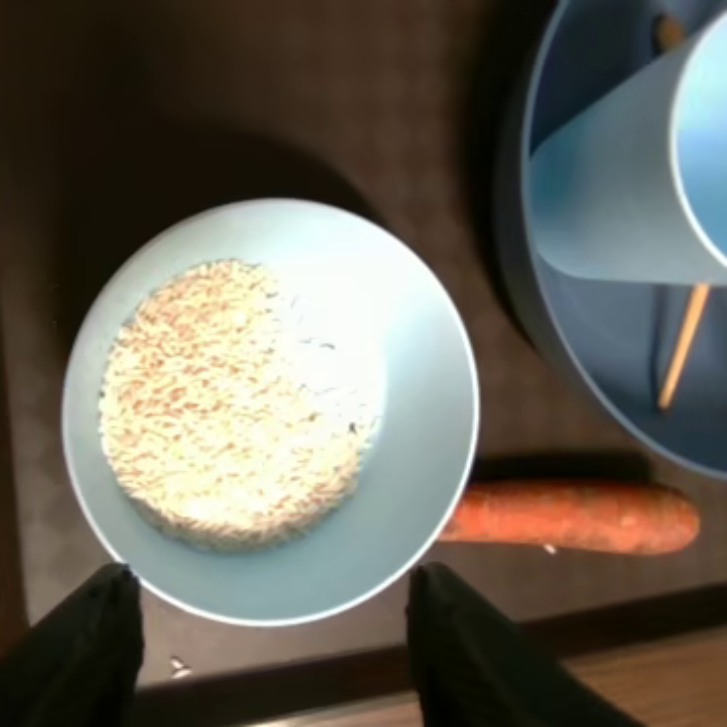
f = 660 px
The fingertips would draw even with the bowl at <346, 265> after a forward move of 0.133 m.
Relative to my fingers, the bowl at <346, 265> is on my right.
